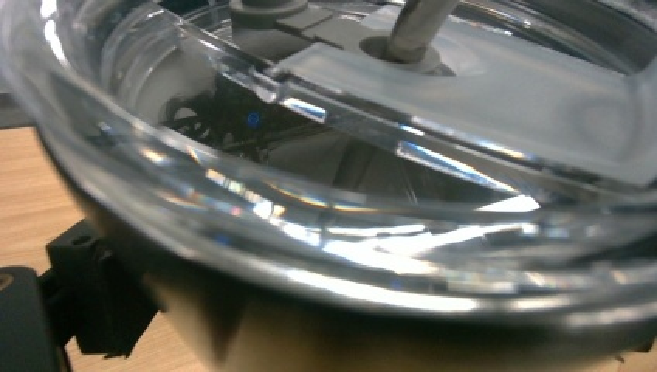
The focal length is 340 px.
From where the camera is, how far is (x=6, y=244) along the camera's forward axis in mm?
297

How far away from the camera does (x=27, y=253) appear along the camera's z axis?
29.3cm

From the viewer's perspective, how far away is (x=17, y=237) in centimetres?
30.2

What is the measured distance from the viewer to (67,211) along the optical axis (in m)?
0.332

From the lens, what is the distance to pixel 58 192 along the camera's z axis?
0.347 meters

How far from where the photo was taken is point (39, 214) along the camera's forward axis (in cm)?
32.4

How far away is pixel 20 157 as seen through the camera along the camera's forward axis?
1.243 feet

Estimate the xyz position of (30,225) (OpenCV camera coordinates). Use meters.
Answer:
(-0.280, 0.037, 0.313)

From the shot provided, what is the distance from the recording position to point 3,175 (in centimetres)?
35.5

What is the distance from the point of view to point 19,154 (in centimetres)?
38.3
